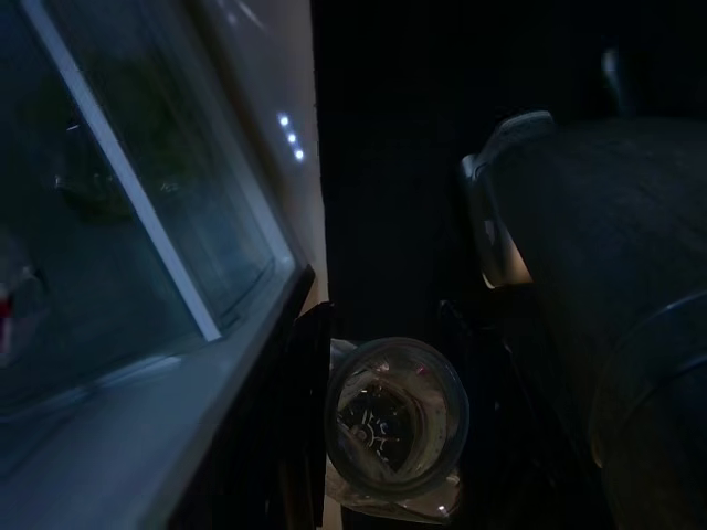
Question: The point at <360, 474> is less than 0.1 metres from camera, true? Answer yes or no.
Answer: yes

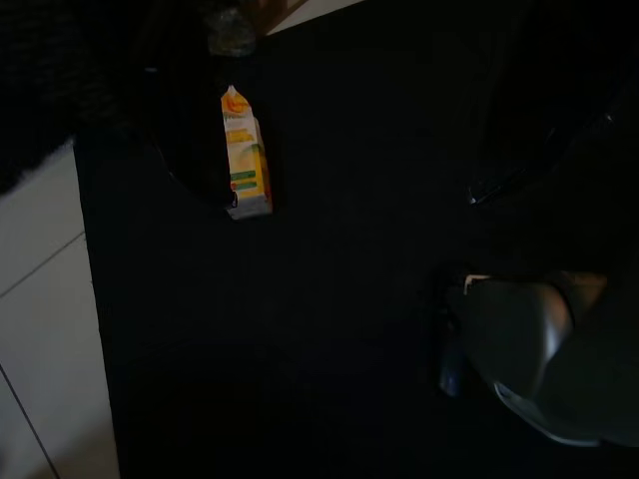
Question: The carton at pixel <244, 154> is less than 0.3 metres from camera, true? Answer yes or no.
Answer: no

